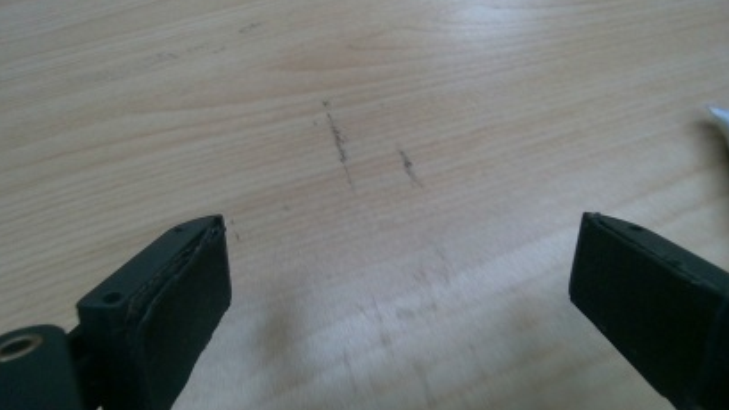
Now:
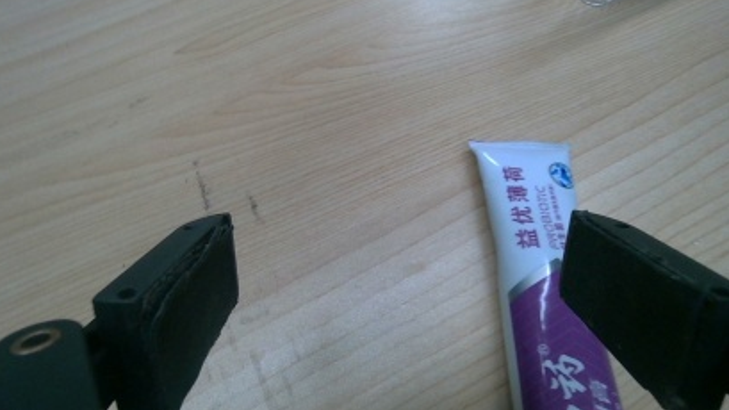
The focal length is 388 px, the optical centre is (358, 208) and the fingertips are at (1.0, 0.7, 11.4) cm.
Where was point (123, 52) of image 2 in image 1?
out of view
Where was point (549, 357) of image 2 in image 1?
out of view
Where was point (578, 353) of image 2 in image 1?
out of view
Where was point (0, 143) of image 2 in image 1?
[83, 61]
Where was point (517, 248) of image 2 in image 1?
out of view
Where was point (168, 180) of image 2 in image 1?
[291, 121]
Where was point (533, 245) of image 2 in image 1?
out of view
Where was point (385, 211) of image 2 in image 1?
[590, 187]
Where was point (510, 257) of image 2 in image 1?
out of view
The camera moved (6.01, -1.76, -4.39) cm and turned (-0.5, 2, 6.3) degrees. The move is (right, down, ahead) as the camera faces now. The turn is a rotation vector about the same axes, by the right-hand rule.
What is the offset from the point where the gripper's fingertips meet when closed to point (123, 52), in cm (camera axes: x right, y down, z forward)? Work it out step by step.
Match in image 1: out of view, so can't triangulate
Estimated depth ≈ 23.4 cm
Right of the camera ≈ -14.3 cm
Down from the camera ≈ -9.5 cm
Offset = (right, down, depth) - fingertips = (-14.3, -9.5, 23.4) - (1.0, 0.7, 11.4) = (-15.3, -10.2, 12.0) cm
Between the fingers? no
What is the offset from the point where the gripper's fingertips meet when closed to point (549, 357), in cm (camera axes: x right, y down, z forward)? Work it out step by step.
Match in image 1: out of view, so can't triangulate
Estimated depth ≈ 12.8 cm
Right of the camera = (x - centre x) × depth / focal length = (549 - 358) × 12.8 / 388 = 6.3 cm
Down from the camera = (y - centre y) × depth / focal length = (357 - 208) × 12.8 / 388 = 4.9 cm
Offset = (right, down, depth) - fingertips = (6.3, 4.9, 12.8) - (1.0, 0.7, 11.4) = (5.3, 4.2, 1.4) cm
Between the fingers? no
